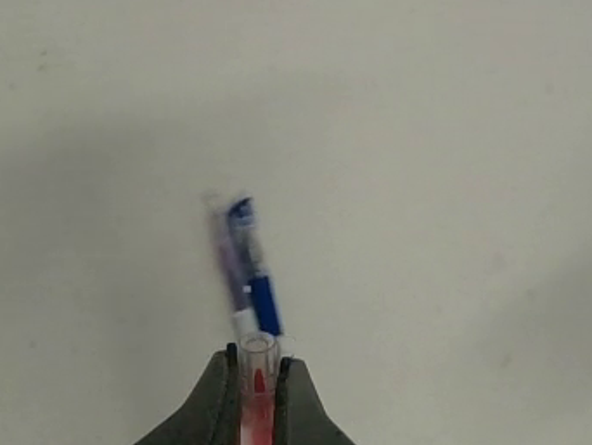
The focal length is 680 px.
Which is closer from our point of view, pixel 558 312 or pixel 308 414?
pixel 308 414

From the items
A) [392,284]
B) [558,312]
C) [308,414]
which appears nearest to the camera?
[308,414]

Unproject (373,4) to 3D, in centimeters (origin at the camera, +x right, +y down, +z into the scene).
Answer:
(4.0, -11.2, 36.4)

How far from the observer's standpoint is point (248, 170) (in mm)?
317

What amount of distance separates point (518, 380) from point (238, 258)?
21.9cm

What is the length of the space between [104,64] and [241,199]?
0.081 metres

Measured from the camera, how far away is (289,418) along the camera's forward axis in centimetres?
10.2

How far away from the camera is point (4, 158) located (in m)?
0.258

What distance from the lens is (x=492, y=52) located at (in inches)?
16.38

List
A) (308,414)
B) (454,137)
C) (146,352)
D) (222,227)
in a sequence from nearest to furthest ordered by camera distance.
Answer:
(308,414) → (146,352) → (222,227) → (454,137)

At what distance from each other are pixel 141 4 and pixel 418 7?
0.531 ft

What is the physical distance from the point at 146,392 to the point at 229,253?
0.233 ft

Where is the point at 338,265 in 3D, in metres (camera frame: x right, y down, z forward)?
(0.021, 0.022, 0.345)

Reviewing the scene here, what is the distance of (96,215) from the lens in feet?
0.906

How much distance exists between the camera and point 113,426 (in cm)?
27.5

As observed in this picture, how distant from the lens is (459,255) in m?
0.395

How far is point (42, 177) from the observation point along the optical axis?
0.869 feet

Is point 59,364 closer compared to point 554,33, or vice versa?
point 59,364

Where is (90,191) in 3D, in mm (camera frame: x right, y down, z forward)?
(-83, -12, 275)

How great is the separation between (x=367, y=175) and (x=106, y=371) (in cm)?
16.6

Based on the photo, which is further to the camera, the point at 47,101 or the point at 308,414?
the point at 47,101

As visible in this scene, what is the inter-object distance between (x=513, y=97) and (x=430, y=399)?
19.1 cm

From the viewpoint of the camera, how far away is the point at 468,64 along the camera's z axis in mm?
404
